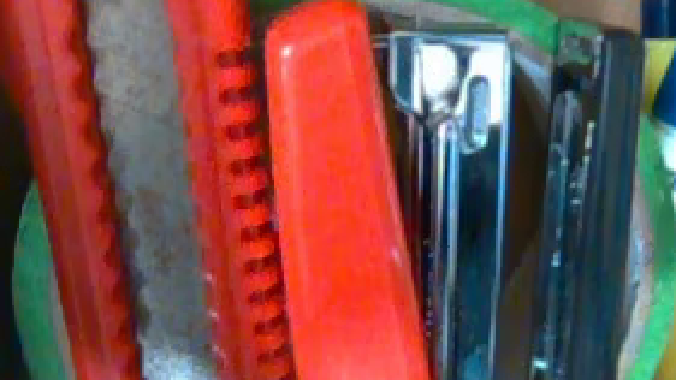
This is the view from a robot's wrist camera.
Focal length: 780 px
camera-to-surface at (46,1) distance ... 85 mm
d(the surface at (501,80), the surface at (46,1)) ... 49 mm
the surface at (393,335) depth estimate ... 85 mm
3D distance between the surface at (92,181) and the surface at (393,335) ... 37 mm
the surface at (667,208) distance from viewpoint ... 107 mm
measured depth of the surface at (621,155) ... 88 mm
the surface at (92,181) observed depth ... 90 mm
